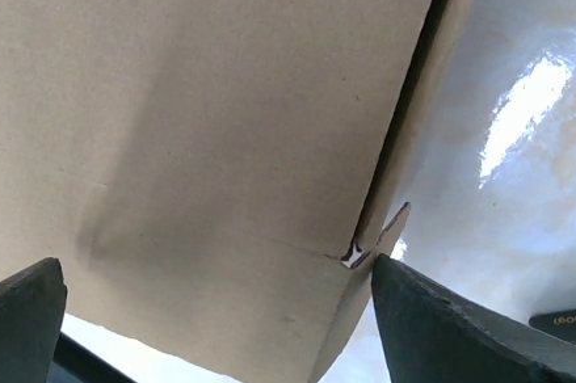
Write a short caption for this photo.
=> Cardboard box between dark gripper fingers
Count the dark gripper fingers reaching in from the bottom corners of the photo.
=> Two
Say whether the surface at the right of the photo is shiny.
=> Yes, it's shiny.
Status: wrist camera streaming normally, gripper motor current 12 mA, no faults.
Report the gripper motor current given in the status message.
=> 12 mA
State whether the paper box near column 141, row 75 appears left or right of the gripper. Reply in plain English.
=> From what I can see, left.
